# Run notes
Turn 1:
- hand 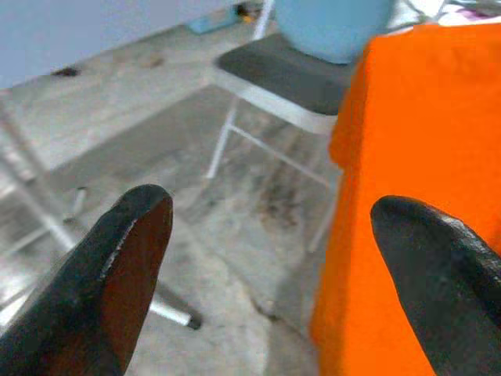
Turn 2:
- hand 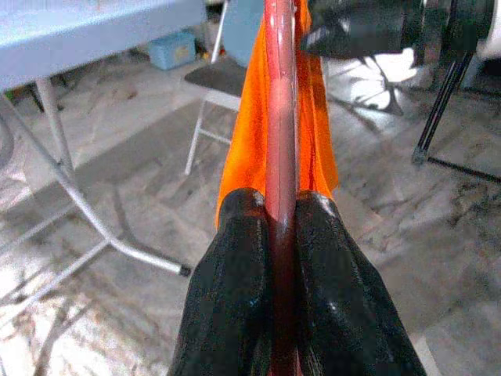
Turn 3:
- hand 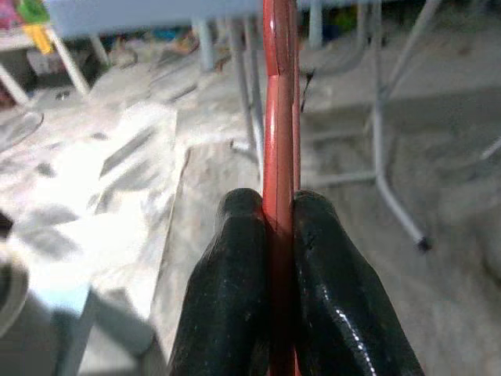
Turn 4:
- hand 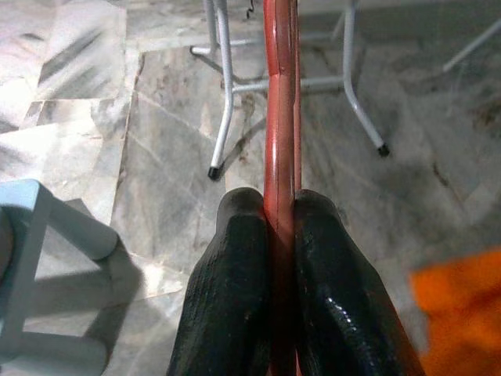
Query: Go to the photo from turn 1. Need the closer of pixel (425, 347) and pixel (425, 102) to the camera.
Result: Pixel (425, 347)
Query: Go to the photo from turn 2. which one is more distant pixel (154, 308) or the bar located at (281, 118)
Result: Pixel (154, 308)
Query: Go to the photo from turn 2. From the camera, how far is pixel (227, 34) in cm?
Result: 105.4 cm
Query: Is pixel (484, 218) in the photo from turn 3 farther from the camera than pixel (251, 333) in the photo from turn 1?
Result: Yes
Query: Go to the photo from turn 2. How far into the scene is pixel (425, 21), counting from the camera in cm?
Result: 22.1 cm
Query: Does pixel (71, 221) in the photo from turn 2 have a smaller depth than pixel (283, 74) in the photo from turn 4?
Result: No
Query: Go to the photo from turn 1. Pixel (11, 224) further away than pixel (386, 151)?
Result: Yes
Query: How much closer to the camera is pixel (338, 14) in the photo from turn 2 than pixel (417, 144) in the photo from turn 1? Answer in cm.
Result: 10.9 cm
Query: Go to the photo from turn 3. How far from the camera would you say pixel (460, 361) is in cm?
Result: 69.6 cm
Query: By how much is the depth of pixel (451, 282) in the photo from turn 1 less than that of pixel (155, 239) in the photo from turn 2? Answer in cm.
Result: 96.5 cm
